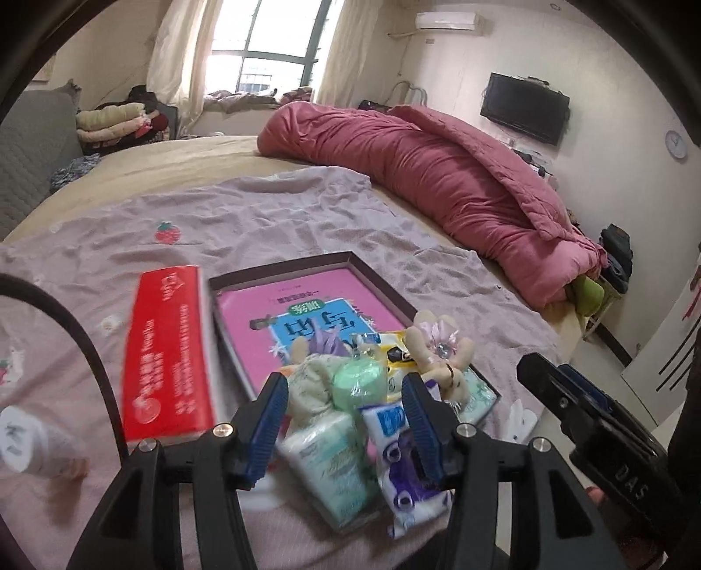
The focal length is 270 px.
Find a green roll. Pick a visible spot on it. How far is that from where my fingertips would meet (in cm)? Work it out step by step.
Where the fingertips would meet: at (346, 376), depth ~ 13.1 cm
Green roll: at (359, 382), depth ~ 19.1 cm
Forward = object depth - fingertip depth = 19.1 - 13.1 = 6.0 cm
Right of the fingertips ~ 1.0 cm
Down from the fingertips ~ 2.1 cm
Distance = sqrt(forward**2 + right**2 + down**2) = sqrt(6.0**2 + 1.0**2 + 2.1**2) = 6.4 cm
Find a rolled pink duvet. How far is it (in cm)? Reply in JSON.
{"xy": [438, 176], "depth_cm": 65.0}
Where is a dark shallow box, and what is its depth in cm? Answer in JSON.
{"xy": [377, 281], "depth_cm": 38.9}
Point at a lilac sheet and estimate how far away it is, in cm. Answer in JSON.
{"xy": [263, 211], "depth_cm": 52.7}
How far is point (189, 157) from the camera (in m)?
0.87
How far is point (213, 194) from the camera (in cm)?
54.3
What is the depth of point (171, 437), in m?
0.12
